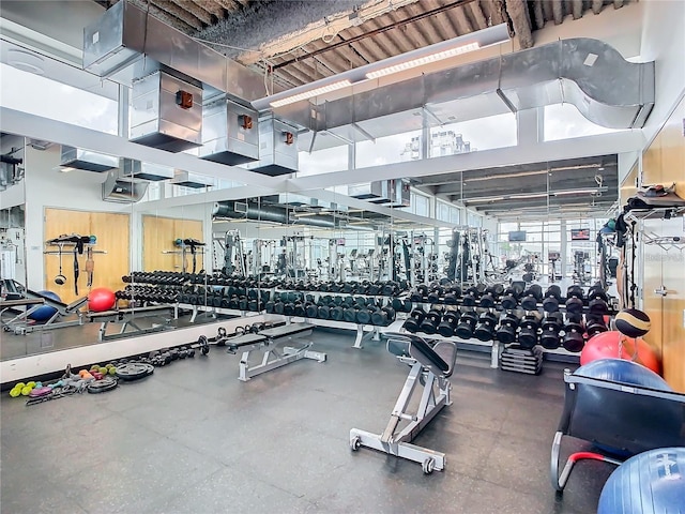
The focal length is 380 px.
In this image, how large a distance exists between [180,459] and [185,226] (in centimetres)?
492

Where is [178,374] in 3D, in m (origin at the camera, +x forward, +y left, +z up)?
(4.16, 1.80, -1.29)

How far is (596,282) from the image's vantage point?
191 inches

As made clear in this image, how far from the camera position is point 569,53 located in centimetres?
388

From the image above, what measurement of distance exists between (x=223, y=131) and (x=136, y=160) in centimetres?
151

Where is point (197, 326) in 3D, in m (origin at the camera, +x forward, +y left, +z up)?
(5.52, 2.11, -1.01)

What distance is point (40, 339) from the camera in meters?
4.64

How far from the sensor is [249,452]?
2518mm

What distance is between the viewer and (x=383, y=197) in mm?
6227

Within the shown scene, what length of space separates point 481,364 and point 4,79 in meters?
6.06

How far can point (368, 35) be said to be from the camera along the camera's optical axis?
4078mm

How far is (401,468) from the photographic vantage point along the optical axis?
235 cm

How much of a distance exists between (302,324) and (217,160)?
95.8 inches

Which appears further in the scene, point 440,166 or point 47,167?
point 440,166

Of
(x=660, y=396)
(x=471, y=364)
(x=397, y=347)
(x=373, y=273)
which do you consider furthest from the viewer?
(x=373, y=273)

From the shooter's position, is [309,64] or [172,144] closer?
[172,144]

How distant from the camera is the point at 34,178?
14.0ft

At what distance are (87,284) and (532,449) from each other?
5646 mm

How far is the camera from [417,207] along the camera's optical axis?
6270 mm

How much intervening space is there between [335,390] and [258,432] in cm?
104

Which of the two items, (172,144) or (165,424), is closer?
(165,424)

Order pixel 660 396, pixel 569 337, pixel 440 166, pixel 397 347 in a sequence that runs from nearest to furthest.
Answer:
1. pixel 660 396
2. pixel 397 347
3. pixel 569 337
4. pixel 440 166

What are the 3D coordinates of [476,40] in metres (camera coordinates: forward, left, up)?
(2.88, -1.02, 1.65)
